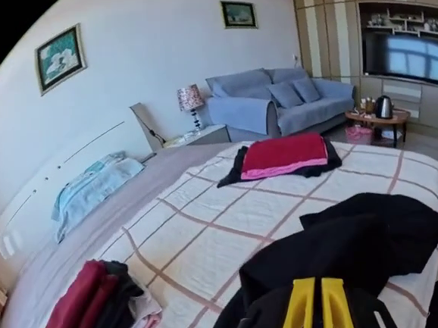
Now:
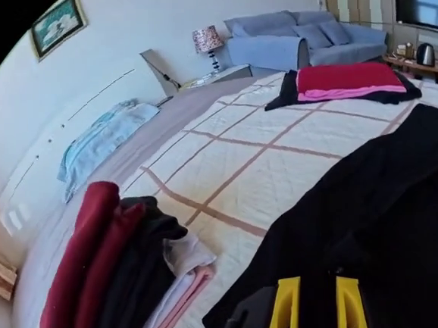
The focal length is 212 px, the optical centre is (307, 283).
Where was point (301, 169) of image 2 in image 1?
[225, 246]
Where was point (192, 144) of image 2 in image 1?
[160, 214]
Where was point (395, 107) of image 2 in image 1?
[315, 180]
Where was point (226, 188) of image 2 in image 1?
[176, 258]
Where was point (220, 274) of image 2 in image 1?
[164, 321]
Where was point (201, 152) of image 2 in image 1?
[165, 224]
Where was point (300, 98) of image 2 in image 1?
[243, 176]
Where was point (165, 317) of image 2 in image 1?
out of view
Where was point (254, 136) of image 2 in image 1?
[203, 214]
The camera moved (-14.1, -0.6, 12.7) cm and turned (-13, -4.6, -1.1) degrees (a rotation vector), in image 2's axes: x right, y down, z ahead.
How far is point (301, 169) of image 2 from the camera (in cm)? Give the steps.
Same point in image 1: (225, 246)
Lens distortion: too large to triangulate
Depth ≈ 31.9 cm
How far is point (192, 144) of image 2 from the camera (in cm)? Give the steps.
Same point in image 1: (160, 214)
Lens distortion: too large to triangulate
Depth ≈ 46.3 cm
